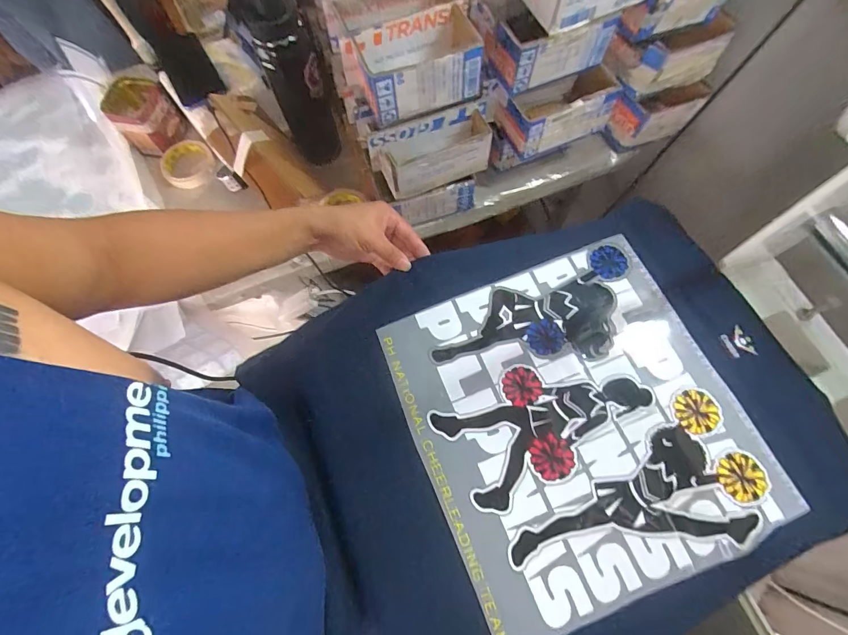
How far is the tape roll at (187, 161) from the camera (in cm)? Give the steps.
Endpoints: (159, 163), (216, 163)
Actual size: about 10.4 cm
Size in pixels = 216 - 159 = 57 px
Focal length: about 400 px
Distance = focal length * actual size / size in pixels = 400 * 10.4 / 57 = 73.0 cm
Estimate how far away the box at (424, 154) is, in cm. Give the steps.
Endpoints: (383, 177), (492, 134)
Actual size: about 17.2 cm
Size in pixels = sqrt((492 - 383)^2 + (177 - 134)^2) = 117 px
Distance = focal length * actual size / size in pixels = 400 * 17.2 / 117 = 58.8 cm
